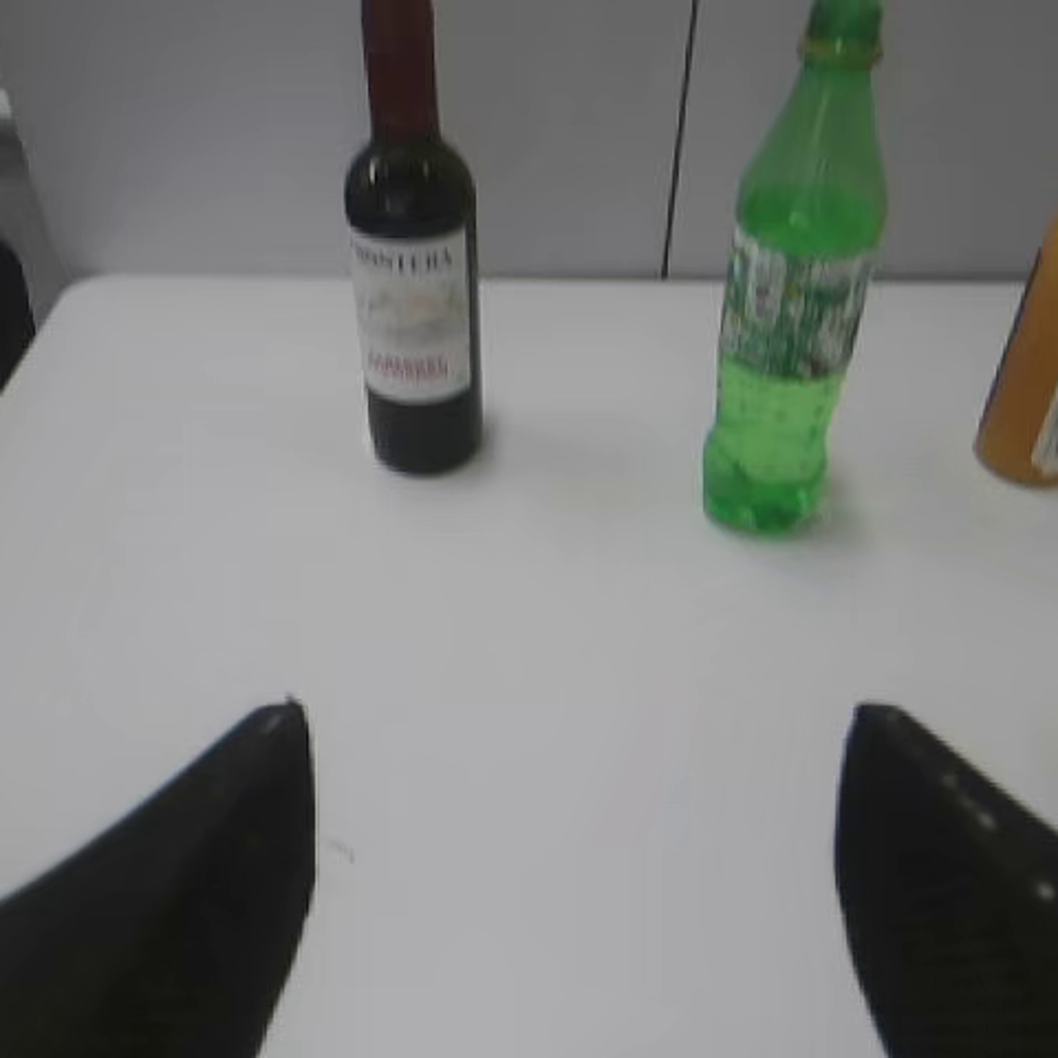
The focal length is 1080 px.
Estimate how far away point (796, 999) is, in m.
0.364
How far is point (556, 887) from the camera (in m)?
0.392
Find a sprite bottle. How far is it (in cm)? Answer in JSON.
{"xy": [792, 309], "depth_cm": 44.9}
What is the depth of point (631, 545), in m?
0.529
